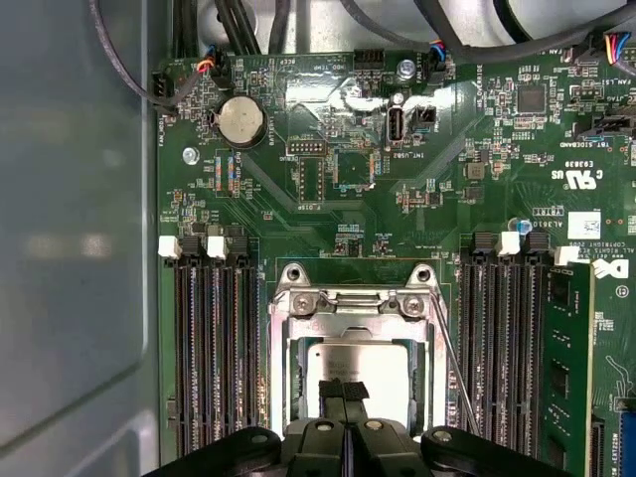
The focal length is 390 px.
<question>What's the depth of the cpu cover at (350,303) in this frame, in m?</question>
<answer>0.165 metres</answer>
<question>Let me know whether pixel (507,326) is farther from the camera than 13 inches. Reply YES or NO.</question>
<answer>NO</answer>
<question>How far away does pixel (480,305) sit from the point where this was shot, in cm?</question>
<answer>16.5 centimetres</answer>
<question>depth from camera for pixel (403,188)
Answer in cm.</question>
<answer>16.9 centimetres</answer>
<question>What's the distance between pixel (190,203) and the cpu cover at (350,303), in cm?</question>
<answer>8.4 centimetres</answer>
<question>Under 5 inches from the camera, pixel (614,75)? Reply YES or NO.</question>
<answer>NO</answer>
